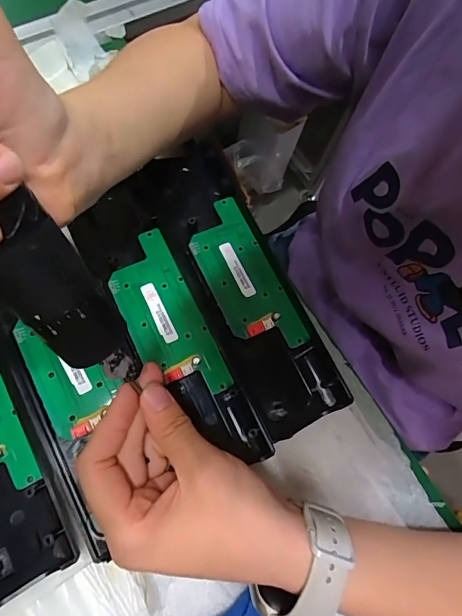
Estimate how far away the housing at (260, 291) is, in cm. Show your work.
Edge pixels: (172, 158), (311, 422)
Real span ≈ 24.4 cm
Apparent span = √((311 − 172)² + (422 − 158)²) = 298 px
Focal length ≈ 390 px
Distance from the camera = focal length × real span / apparent span = 390 × 24.4 / 298 = 31.9 cm
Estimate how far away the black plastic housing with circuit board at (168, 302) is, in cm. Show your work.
Edge pixels: (123, 184), (247, 462)
Real span ≈ 23.1 cm
Apparent span = √((247 − 123)² + (462 − 184)²) = 304 px
Distance from the camera = focal length × real span / apparent span = 390 × 23.1 / 304 = 29.6 cm
